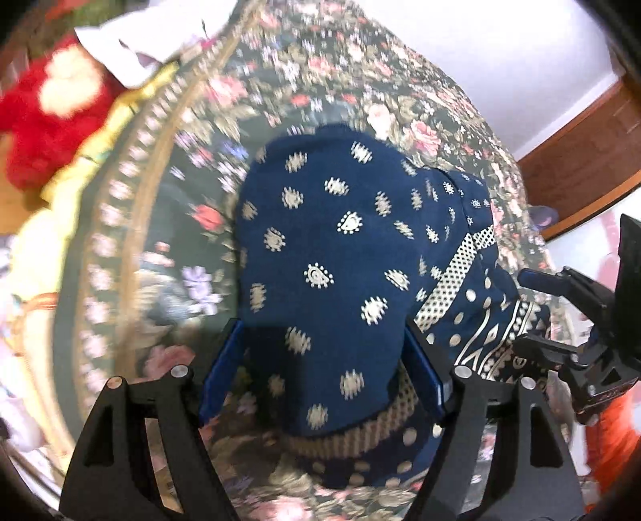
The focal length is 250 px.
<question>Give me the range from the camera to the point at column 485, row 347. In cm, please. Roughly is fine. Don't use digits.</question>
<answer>Fourteen centimetres.</answer>
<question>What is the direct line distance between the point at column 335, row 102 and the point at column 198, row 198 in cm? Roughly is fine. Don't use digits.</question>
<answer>Twenty-one centimetres.</answer>
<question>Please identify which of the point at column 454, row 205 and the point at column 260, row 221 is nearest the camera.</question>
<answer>The point at column 260, row 221.</answer>
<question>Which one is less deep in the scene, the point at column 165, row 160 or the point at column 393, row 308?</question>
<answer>The point at column 393, row 308.</answer>
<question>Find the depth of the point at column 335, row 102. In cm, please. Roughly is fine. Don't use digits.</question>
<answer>Twenty-six centimetres.</answer>
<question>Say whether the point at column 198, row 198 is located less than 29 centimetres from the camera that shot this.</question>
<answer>Yes.</answer>
